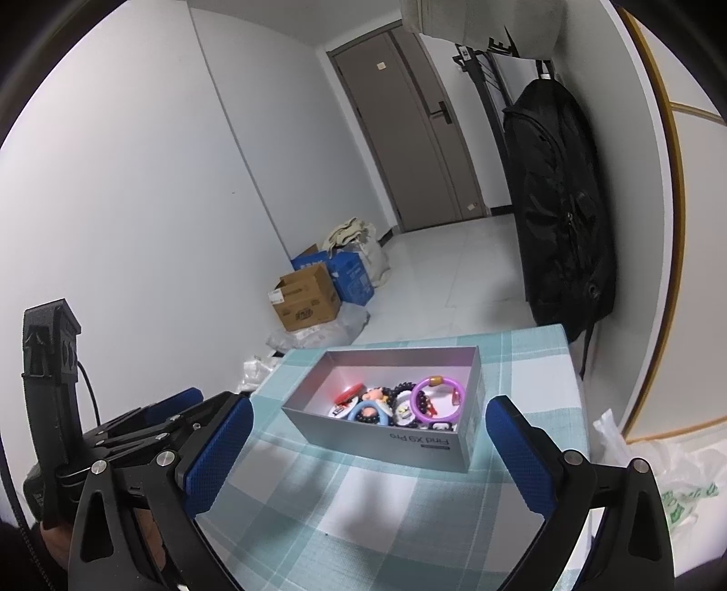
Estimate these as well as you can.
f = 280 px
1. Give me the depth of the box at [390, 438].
Approximately 20.9 centimetres.
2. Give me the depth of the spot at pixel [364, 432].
Approximately 22.0 centimetres.
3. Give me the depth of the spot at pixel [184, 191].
Approximately 91.2 centimetres.
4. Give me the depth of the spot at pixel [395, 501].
Approximately 20.0 centimetres.
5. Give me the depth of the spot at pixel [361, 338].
Approximately 129.6 centimetres.
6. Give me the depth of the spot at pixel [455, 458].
Approximately 19.1 centimetres.
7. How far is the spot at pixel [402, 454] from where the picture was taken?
Approximately 21.8 centimetres.
